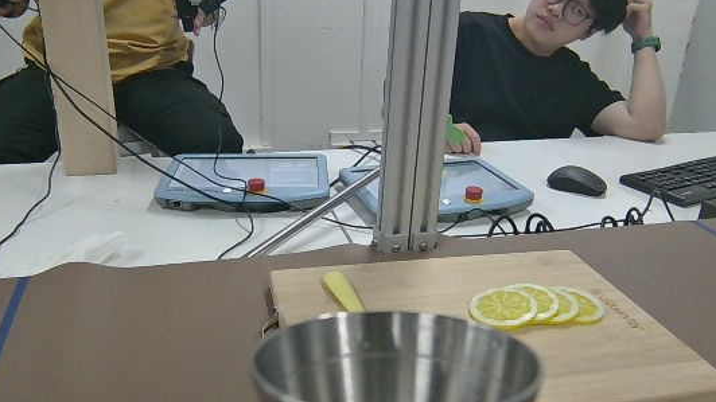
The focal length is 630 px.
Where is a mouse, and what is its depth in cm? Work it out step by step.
Pixel: (572, 179)
Endpoints: (549, 174), (606, 185)
Apparent size = √((606 - 549)² + (185 - 174)²) = 58 px
Physical size ≈ 10.3 cm
Depth = focal length × physical size / apparent size = 630 × 10.3 / 58 = 111.9 cm
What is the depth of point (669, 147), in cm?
147.1
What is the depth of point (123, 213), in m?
1.03
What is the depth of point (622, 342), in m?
0.52
